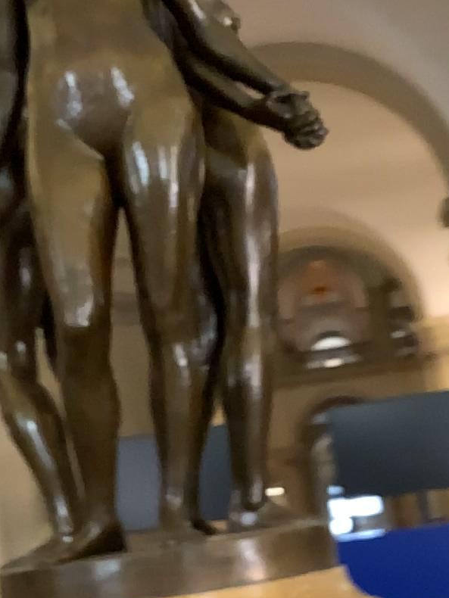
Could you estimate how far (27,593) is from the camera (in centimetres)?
147

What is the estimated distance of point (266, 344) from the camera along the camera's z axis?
167cm

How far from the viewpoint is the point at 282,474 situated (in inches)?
64.7

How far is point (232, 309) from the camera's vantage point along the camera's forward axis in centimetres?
166

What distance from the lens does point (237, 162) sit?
5.46 ft

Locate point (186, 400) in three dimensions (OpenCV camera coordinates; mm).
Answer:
(-46, 123, 1479)

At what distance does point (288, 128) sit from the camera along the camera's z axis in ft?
5.21

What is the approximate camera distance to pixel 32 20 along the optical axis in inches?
61.2

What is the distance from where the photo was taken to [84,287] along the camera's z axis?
143 cm

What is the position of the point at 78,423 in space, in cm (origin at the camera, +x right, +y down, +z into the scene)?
(-17, 15, 145)

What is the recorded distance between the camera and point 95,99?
57.7 inches

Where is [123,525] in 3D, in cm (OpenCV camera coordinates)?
(-12, 27, 146)
